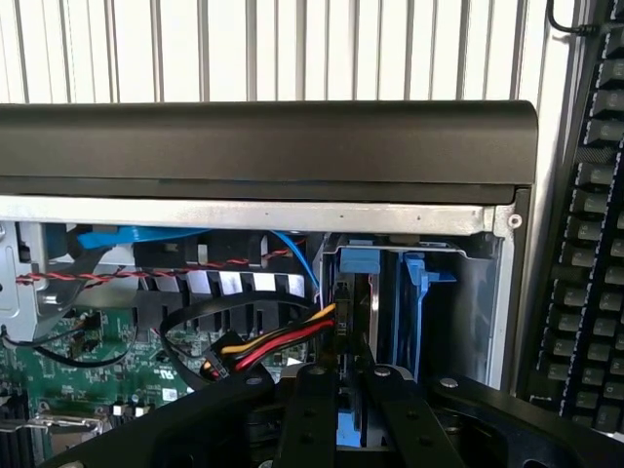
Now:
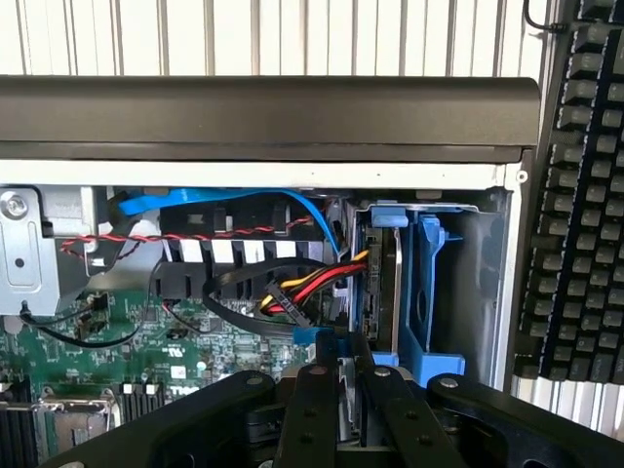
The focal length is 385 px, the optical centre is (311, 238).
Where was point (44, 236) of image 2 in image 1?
[21, 261]
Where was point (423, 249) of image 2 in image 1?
[409, 291]
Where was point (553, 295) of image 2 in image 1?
[576, 334]
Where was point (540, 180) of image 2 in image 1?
[563, 204]
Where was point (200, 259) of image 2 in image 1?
[176, 289]
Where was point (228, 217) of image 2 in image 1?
[202, 247]
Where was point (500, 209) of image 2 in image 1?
[494, 253]
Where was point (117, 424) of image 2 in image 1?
hidden
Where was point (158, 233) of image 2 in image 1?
[131, 261]
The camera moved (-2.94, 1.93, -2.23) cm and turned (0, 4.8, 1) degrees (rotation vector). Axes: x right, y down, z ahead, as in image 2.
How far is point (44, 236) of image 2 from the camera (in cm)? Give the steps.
Same point in image 1: (21, 261)
Lens distortion: small
Corrected for the turn = (21, 261) rotated by (0, -4.8, -1) degrees = (-33, 268)
Shift in x = -33 − 44 = -77 px
Pixels from centre = -33 − 311 = -344 px
Depth = (focal length × move right − pixels from centre × move ahead) ÷ shift = (385 × (-2.94) − (-344) × (-2.23)) ÷ (-77) = (-1131.9 − 767.12) ÷ (-77) = -1899.02 ÷ (-77) = 24.7 cm
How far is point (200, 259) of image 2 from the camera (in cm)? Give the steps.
Same point in image 1: (176, 289)
Lens distortion: small
Corrected for the turn = (176, 289) rotated by (0, -4.8, -1) degrees = (140, 293)
Shift in x = 140 − 200 = -60 px
Pixels from centre = 140 − 311 = -171 px
Depth = (focal length × move right − pixels from centre × move ahead) ÷ shift = (385 × (-2.94) − (-171) × (-2.23)) ÷ (-60) = (-1131.9 − 381.33) ÷ (-60) = -1513.23 ÷ (-60) = 25.2 cm
